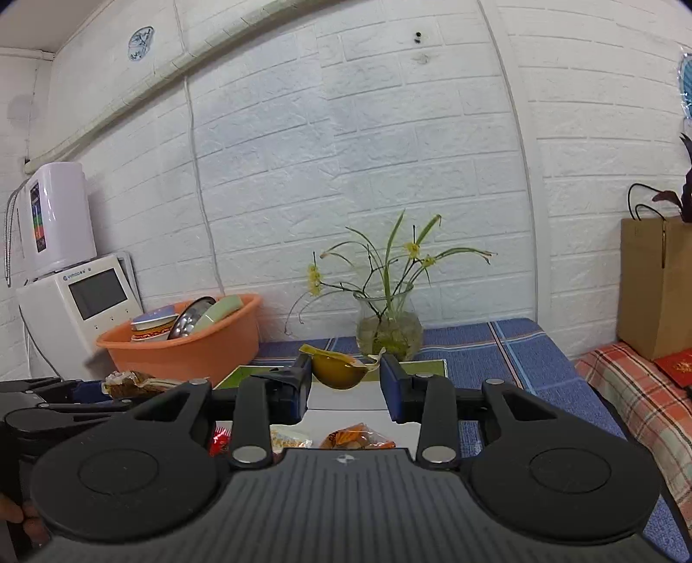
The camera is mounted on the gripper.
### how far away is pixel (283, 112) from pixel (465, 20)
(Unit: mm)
Roughly 418 millimeters.

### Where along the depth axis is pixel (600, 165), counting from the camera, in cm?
Roughly 45.8 centimeters.

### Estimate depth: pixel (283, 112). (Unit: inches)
Roughly 22.5 inches.

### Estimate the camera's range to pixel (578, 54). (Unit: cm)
Roughly 40.2 centimeters.

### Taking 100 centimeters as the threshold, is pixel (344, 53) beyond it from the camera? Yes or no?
No.

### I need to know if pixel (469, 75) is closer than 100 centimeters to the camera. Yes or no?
Yes.

